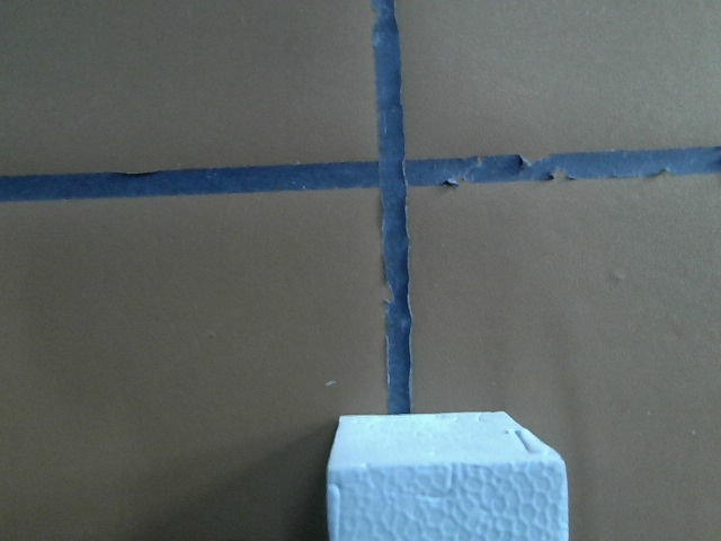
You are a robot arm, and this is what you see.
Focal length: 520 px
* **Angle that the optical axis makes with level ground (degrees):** 87
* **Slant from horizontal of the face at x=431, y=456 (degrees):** 88
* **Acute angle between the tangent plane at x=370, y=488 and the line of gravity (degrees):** 85
